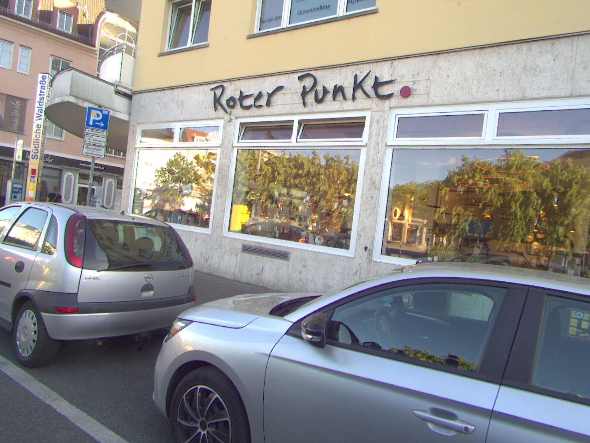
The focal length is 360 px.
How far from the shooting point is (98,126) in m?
7.75

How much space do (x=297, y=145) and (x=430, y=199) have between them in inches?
223

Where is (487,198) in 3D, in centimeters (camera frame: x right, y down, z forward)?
(846, -96, 1570)

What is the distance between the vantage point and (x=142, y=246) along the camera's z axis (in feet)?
12.5

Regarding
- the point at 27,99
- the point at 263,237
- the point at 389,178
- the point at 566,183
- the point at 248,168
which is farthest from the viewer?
the point at 27,99

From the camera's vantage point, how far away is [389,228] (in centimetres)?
659

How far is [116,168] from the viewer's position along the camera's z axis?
1037 inches

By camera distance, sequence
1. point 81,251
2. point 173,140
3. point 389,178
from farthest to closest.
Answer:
point 173,140 → point 389,178 → point 81,251

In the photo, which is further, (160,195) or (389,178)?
(160,195)

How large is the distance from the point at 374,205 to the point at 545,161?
294cm

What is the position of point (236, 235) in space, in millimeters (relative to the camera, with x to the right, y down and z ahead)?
(-1296, 301, 8158)

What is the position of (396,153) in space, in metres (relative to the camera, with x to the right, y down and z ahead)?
(1.86, -1.20, 6.62)

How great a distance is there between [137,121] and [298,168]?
8392 mm

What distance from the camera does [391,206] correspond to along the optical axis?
21.5ft

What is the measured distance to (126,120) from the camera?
1050cm

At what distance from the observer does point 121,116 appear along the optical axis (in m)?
10.4

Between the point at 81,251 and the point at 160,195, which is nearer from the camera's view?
the point at 81,251

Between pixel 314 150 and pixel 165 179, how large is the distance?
19.3 ft

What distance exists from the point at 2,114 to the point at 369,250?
2568cm

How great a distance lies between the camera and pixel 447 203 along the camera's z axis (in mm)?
18673

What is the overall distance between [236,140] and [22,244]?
204 inches

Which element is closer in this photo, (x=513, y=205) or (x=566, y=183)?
(x=513, y=205)

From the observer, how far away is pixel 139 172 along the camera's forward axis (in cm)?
1043
